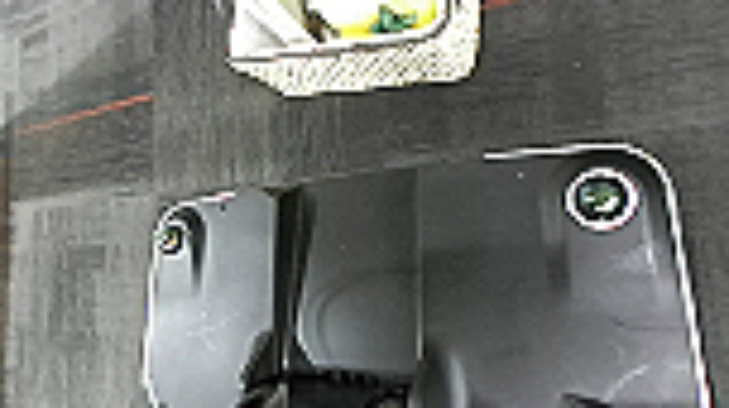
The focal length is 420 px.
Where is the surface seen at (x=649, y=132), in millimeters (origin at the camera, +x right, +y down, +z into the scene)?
(399, -101, 601)

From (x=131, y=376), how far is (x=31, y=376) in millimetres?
450

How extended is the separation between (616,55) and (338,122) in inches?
18.16

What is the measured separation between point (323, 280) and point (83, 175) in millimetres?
965

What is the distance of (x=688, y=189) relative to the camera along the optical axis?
579mm

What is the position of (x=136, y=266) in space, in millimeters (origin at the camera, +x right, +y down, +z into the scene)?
(-570, 156, 1022)

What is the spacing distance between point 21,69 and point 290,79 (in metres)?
1.112

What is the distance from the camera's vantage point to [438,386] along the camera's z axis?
0.420 metres

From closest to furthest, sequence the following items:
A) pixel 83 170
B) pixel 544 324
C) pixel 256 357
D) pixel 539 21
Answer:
pixel 544 324, pixel 256 357, pixel 539 21, pixel 83 170

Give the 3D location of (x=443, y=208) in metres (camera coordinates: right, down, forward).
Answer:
(0.084, 0.005, 0.449)

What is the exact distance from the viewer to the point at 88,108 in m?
1.136

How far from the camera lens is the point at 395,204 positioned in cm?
49.1

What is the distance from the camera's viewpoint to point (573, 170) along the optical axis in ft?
1.289

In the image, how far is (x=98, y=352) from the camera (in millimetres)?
1063

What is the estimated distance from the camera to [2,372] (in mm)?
1243

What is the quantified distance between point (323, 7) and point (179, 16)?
0.529 metres

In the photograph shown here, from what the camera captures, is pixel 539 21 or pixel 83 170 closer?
pixel 539 21

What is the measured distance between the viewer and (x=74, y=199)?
114.3 centimetres

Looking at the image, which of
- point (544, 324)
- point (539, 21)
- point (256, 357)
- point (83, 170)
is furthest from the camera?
point (83, 170)

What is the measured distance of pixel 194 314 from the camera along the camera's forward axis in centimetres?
56.5

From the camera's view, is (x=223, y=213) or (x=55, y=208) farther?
(x=55, y=208)

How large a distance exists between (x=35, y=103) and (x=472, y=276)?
144.1 cm

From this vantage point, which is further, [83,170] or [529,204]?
[83,170]
